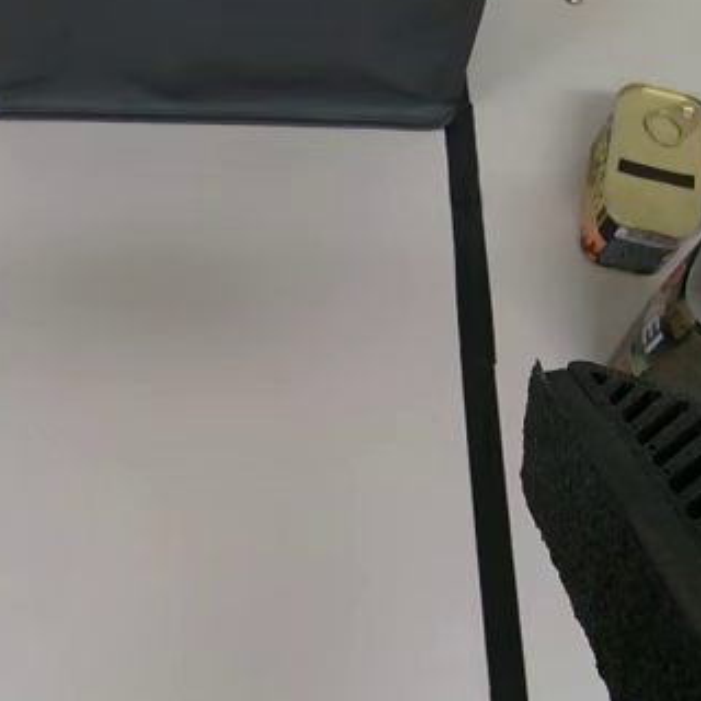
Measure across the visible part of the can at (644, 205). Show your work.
Real size: about 11.0 cm
Endpoints: (636, 272), (659, 88)
Apparent size = sqrt((659 - 636)^2 + (272 - 88)^2) = 185 px
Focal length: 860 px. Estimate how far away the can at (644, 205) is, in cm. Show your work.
Depth = focal length * real size / apparent size = 860 * 11.0 / 185 = 51.1 cm
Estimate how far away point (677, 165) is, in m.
0.48
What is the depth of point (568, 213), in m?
0.52
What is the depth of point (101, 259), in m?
0.50
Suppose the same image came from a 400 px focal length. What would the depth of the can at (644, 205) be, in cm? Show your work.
Depth = focal length * real size / apparent size = 400 * 11.0 / 185 = 23.8 cm
